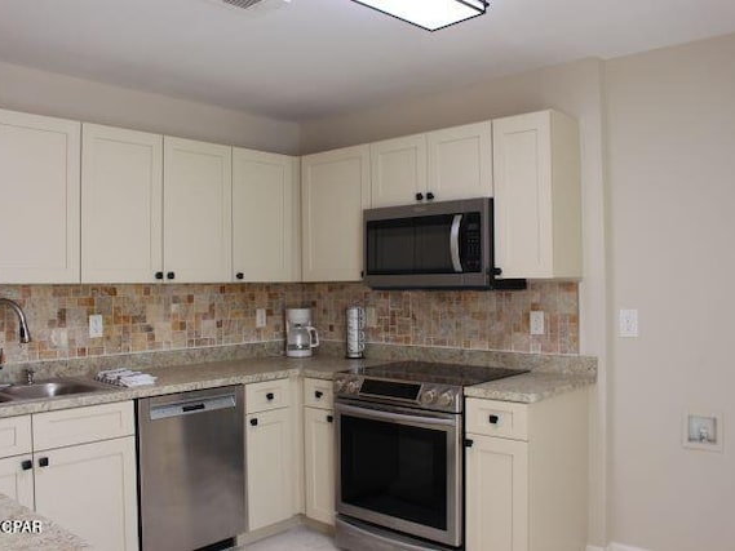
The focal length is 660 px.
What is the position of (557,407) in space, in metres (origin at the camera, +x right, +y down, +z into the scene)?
(0.82, 0.57, 2.89)

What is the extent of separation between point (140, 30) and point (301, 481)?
2368 mm

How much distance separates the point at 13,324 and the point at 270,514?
157 cm

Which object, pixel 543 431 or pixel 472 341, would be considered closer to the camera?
pixel 543 431

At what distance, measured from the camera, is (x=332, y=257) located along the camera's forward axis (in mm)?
3841

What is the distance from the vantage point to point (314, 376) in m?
3.50

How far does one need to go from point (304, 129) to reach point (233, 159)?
2.88 ft

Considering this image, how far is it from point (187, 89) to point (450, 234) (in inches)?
64.1

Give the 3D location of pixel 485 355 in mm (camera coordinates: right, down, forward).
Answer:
(618, 421, 3494)

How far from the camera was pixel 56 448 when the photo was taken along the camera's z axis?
2.63 metres

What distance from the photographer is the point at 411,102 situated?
3.82 m

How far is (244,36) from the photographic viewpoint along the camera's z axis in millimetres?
2810

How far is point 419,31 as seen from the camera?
9.15 feet

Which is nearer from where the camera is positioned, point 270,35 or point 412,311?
point 270,35

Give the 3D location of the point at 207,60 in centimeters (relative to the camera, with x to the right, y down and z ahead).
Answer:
(-75, -101, 309)

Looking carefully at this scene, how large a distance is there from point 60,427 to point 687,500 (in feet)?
8.85

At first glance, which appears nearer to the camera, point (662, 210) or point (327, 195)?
point (662, 210)

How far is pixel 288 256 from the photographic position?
397 centimetres

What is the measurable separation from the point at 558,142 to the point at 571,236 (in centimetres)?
44

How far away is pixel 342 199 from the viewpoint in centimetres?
377

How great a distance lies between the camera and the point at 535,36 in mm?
2857
